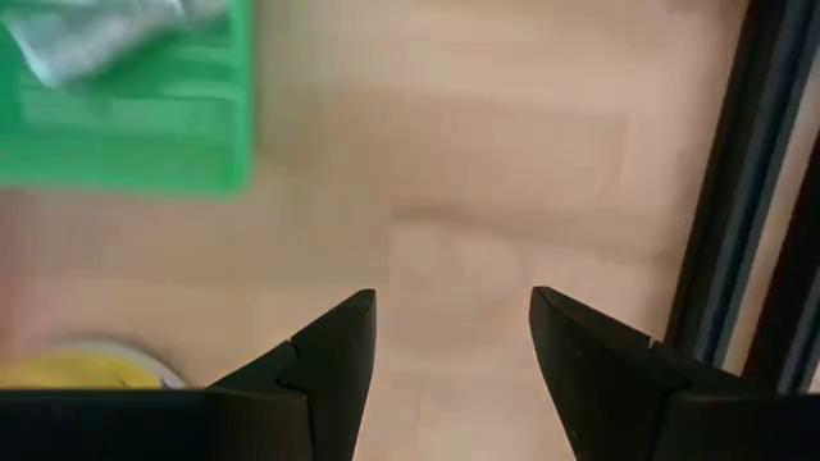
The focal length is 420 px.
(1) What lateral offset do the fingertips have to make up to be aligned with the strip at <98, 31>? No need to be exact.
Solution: left by 13 centimetres
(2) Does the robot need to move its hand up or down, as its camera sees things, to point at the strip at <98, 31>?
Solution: up
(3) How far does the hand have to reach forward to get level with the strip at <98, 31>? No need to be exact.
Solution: 8 centimetres
